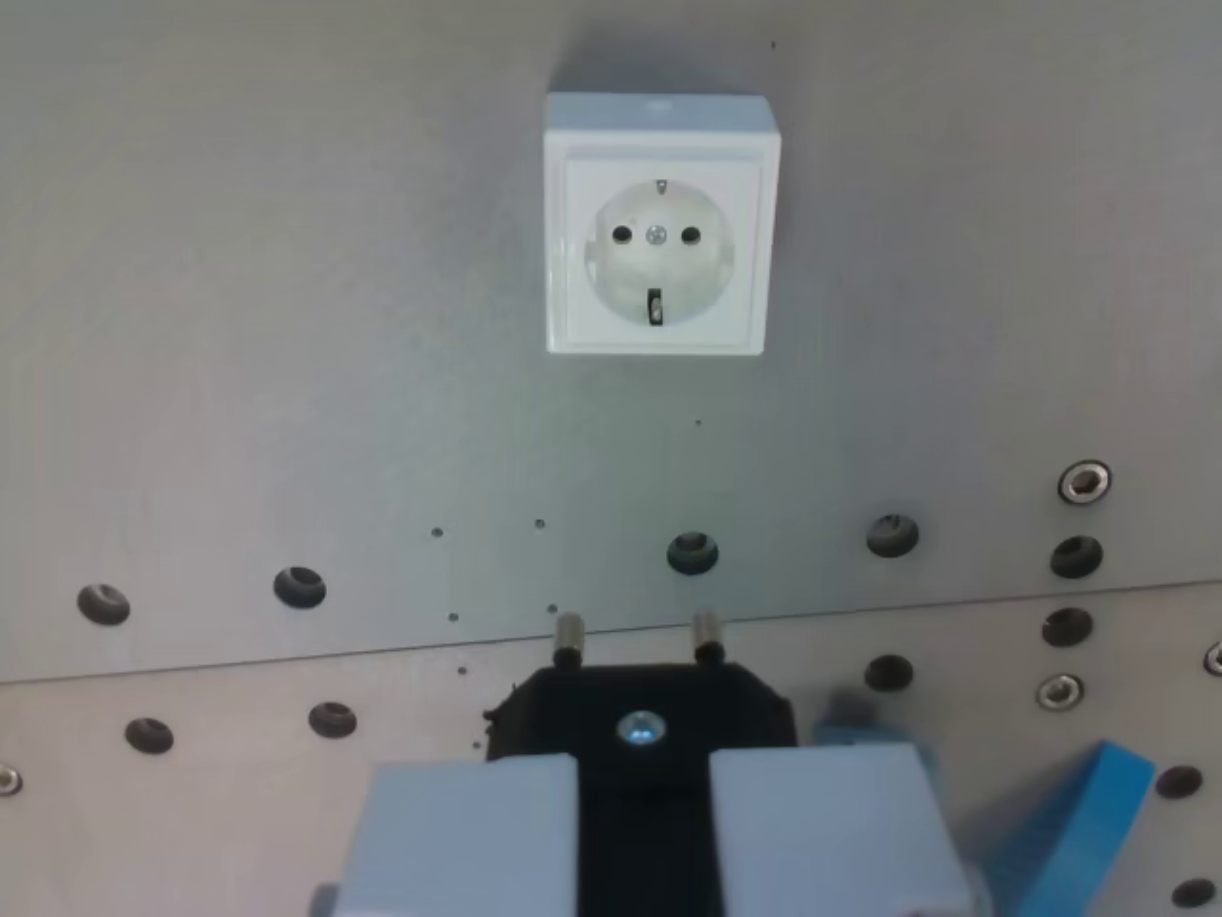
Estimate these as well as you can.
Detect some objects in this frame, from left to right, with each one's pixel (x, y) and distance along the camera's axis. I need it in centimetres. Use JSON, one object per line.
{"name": "white power socket", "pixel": [661, 209], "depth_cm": 31.2}
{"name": "blue plastic part", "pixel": [1058, 860], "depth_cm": 44.7}

